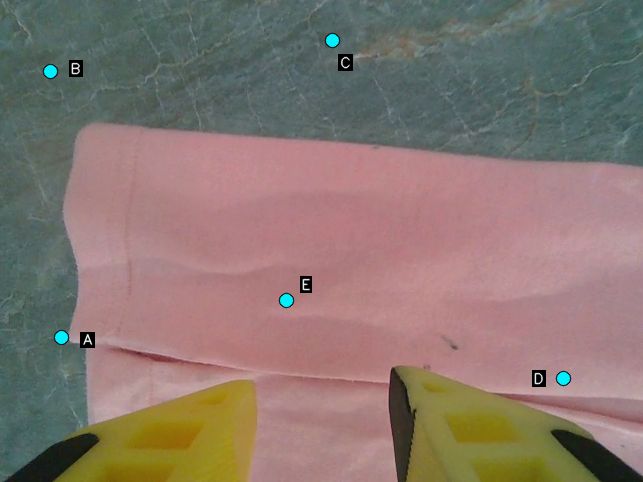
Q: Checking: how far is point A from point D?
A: Approx. 199 mm
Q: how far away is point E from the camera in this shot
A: Approx. 153 mm
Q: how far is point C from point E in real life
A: Approx. 100 mm
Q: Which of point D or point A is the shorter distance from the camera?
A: Point D
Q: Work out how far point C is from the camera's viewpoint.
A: Approx. 147 mm
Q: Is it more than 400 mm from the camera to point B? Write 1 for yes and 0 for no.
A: 0
